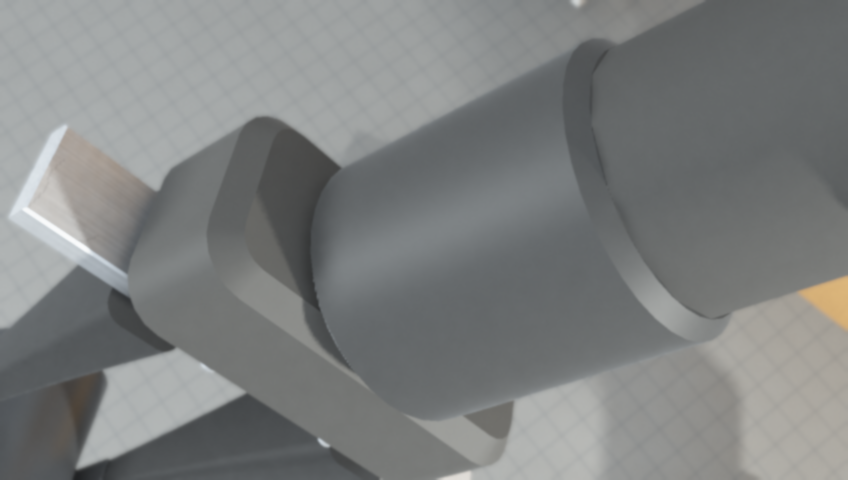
Am I right that the spot at (x=589, y=129) is closer to the camera than the spot at (x=247, y=373), or not? Return JSON.
Answer: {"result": true}
Which of these two is further from the camera: the spot at (x=595, y=217), the spot at (x=584, y=458)? Return JSON.
Answer: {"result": "spot at (x=584, y=458)"}
How far does the spot at (x=519, y=124) lie from the point of view of this shot? In centimetres, please. Return JSON.
Answer: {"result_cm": 17.0}
what is distance of the spot at (x=58, y=269) to the camera
In centimetres, please. Return JSON.
Answer: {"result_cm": 69.7}
Camera-to-spot at (x=28, y=314) range? In centimetres, please. Return JSON.
Answer: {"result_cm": 25.6}
Roughly how far is the spot at (x=247, y=373) from the spot at (x=58, y=269) in the actual scene? In centimetres, please. Return JSON.
Answer: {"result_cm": 53.0}
Say how far the spot at (x=584, y=458) is from the spot at (x=595, y=217). In centimetres, please. Return JSON.
Answer: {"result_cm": 52.2}
